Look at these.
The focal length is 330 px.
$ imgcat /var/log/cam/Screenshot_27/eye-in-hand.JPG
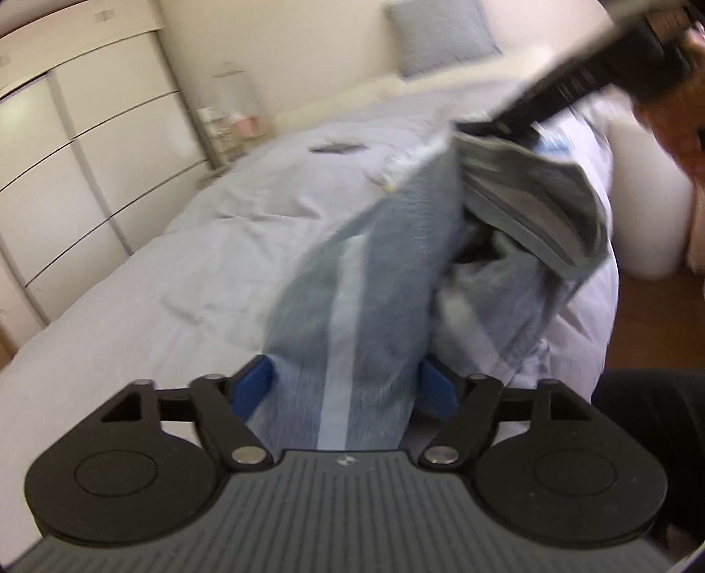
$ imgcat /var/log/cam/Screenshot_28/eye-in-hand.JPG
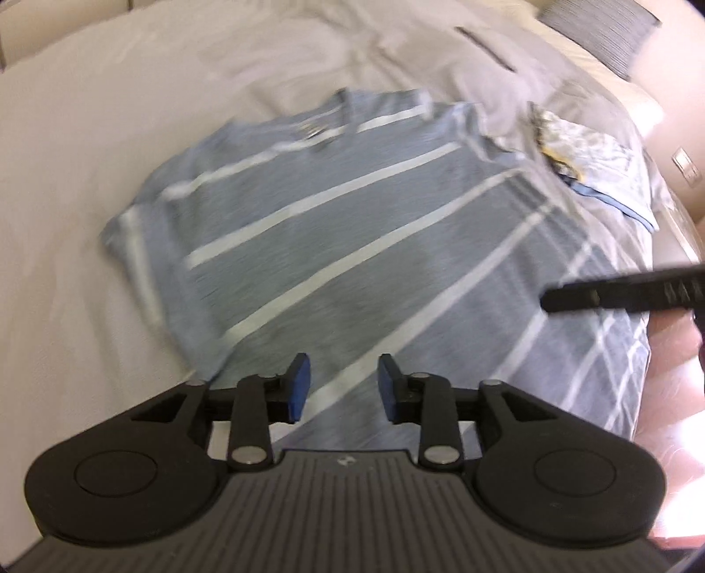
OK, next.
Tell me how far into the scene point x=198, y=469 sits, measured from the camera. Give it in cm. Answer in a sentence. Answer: The depth at point x=198, y=469 is 5.3cm.
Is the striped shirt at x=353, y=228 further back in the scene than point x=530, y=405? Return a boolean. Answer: true
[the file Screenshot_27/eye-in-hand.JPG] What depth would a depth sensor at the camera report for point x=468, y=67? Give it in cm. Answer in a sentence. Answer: The depth at point x=468, y=67 is 98.7cm.
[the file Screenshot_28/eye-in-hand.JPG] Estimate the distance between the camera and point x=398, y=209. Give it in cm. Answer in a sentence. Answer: Relative to the camera, point x=398, y=209 sits at a depth of 32.8cm.
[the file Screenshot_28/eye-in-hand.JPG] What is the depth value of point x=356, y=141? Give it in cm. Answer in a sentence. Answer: The depth of point x=356, y=141 is 37.0cm.
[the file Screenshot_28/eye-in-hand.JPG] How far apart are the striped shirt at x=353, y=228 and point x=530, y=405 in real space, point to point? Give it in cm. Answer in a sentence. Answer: A straight line from the striped shirt at x=353, y=228 to point x=530, y=405 would be 24.4cm long.
